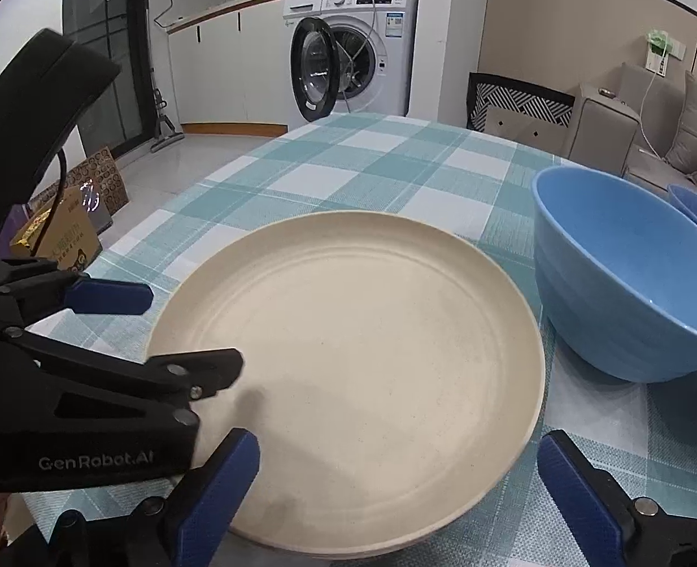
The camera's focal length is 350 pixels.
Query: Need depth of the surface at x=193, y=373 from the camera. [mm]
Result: 118 mm.
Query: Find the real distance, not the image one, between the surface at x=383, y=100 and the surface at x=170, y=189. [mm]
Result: 1067 mm.
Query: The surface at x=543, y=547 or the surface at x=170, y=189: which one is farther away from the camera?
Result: The surface at x=170, y=189.
